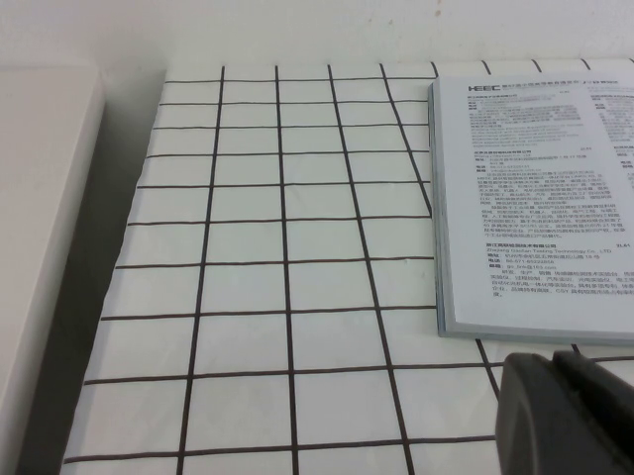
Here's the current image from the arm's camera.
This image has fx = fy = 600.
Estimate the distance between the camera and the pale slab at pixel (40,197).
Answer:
42.3 cm.
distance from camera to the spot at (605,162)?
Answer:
45.4 cm.
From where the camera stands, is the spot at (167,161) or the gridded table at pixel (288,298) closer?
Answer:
The gridded table at pixel (288,298).
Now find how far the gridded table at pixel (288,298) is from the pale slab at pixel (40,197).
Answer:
20.1 cm.
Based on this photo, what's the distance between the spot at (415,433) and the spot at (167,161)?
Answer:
28.5 cm.
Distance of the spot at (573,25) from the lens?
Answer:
60.1 cm.
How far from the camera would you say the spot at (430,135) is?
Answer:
50.4 cm.
